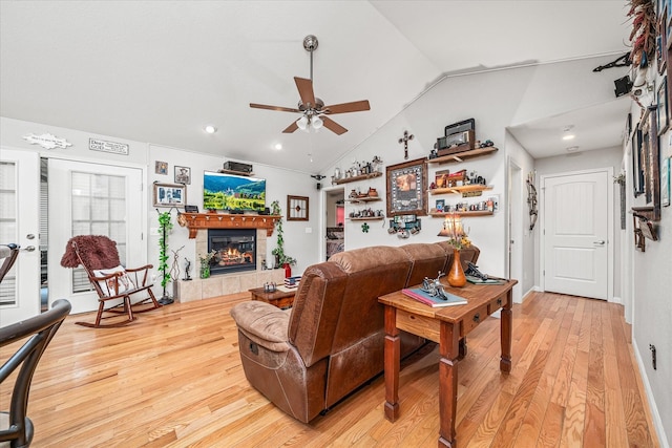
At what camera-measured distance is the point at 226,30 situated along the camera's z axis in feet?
9.23

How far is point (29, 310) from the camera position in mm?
3293

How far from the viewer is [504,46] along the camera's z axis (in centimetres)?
301

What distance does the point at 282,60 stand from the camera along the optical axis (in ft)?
10.8

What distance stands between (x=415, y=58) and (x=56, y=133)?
4825 mm

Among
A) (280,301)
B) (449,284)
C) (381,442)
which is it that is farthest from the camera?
(280,301)

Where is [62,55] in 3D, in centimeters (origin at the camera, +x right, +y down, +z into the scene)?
(-271, -168, 270)

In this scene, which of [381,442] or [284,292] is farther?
[284,292]

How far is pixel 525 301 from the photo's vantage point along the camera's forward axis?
4.11m

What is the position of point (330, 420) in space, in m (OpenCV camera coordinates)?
(-0.04, 1.21, 1.68)

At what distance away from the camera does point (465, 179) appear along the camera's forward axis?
148 inches

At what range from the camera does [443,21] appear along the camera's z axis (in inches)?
109

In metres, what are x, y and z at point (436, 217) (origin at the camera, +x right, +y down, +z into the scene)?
(1.57, -0.10, 4.26)

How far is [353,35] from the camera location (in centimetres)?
313

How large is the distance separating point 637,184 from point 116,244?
5928mm

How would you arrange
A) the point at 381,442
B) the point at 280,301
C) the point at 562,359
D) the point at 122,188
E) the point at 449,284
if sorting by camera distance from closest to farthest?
the point at 381,442
the point at 449,284
the point at 562,359
the point at 280,301
the point at 122,188

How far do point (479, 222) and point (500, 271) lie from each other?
690 millimetres

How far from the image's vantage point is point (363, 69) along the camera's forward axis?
366 centimetres

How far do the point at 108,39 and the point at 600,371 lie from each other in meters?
5.29

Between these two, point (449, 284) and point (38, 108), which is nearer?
point (449, 284)

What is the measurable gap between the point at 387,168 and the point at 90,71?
415cm

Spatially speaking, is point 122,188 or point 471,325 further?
point 122,188

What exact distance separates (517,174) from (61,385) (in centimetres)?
564
